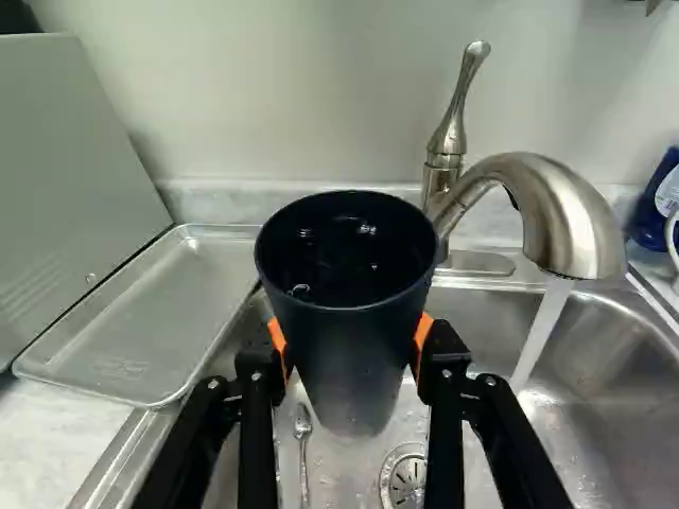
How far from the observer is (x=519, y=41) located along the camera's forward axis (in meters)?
0.31

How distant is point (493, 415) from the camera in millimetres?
106

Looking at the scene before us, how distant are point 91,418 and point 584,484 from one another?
2.013 feet

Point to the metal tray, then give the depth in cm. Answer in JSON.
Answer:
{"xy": [142, 309], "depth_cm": 37.3}

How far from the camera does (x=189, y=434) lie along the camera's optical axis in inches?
3.83

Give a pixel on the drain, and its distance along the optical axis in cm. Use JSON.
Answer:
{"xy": [405, 478], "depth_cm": 37.8}

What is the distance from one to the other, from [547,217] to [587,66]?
13.48 inches

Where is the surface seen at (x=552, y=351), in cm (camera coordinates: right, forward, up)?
(32.2, 40.0, -13.7)

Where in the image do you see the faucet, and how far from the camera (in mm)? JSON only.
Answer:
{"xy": [567, 217], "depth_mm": 145}

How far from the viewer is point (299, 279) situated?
14.0 centimetres

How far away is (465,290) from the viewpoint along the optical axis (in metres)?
0.38

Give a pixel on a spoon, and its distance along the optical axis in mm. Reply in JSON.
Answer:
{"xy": [303, 423], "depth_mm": 421}

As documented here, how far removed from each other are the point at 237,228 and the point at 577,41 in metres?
0.58

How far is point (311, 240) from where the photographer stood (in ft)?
0.45

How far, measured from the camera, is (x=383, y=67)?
13.78 inches

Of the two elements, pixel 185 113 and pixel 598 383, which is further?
pixel 185 113

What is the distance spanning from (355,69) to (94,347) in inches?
20.05

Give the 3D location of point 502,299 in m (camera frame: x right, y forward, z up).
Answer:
(0.227, 0.377, -0.051)

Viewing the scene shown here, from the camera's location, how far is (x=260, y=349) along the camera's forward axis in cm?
12.8

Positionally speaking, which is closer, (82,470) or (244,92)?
(82,470)
